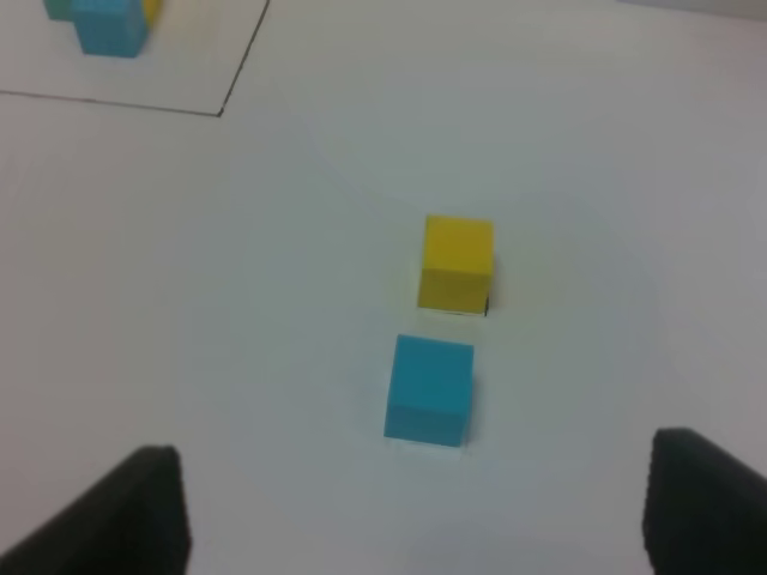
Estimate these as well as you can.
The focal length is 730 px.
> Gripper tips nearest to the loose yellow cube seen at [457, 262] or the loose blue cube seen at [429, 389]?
the loose blue cube
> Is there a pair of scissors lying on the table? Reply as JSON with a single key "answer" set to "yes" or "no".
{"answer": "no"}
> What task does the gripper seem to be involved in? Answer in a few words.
Picking up and sorting coloured blocks
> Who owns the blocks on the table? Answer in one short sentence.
The photo can't show who owns the blocks.
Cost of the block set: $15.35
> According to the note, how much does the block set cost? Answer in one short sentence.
The block set costs $15.35.
